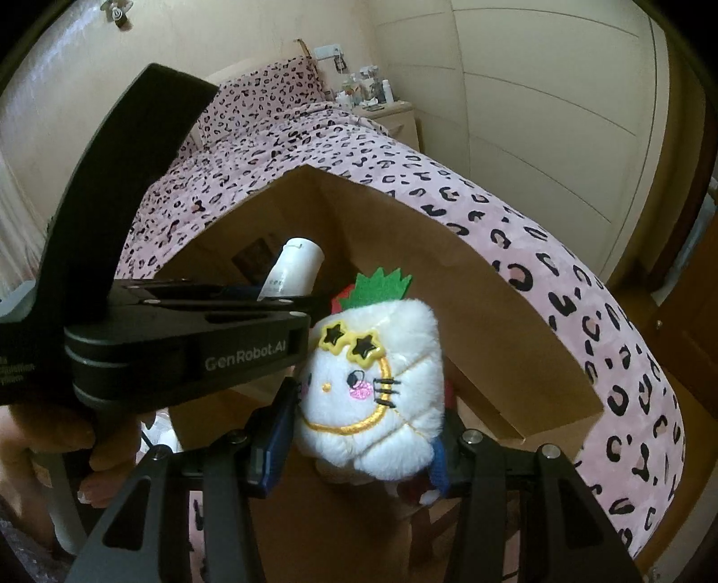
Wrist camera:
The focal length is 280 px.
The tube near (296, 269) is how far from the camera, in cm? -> 16.5 cm.
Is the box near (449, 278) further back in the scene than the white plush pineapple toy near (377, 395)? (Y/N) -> Y
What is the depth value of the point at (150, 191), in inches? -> Depth: 41.0 in.
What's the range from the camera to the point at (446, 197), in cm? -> I'd estimate 39.4 cm.
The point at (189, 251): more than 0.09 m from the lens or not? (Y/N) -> Y
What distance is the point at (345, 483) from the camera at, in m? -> I'd estimate 0.198 m.
